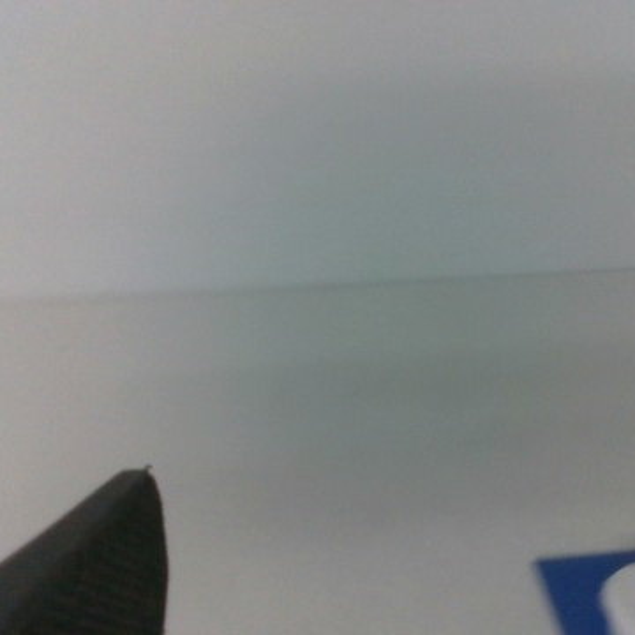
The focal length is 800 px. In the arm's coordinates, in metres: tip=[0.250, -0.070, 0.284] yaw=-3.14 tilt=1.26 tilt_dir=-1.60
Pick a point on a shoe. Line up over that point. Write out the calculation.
Shoe: pixel (632, 607)
Where the gripper would land: below the picture
Offset right in the picture ≈ 0.133 m
Offset up in the picture ≈ 0.127 m
Picture right, in the arm's axes = (cos(yaw), sin(yaw)) = (cos(-3.14), sin(-3.14)) = (-1.000, -0.002)
Picture up, in the arm's axes = (-sin(yaw), cos(yaw)) = (0.002, -1.000)
Move = offset right * picture right + offset up * picture up = 0.133 * (-1.000, -0.002) + 0.127 * (0.002, -1.000) = (-0.133, -0.127) m
New position = tip + move = (0.250, -0.070) + (-0.133, -0.127) = (0.117, -0.197) m
Length of the move = sqrt((-0.133)^2 + (-0.127)^2) = 0.184 m
Lined up already (within 0.02 m)? 0.184 >= 0.02, so no
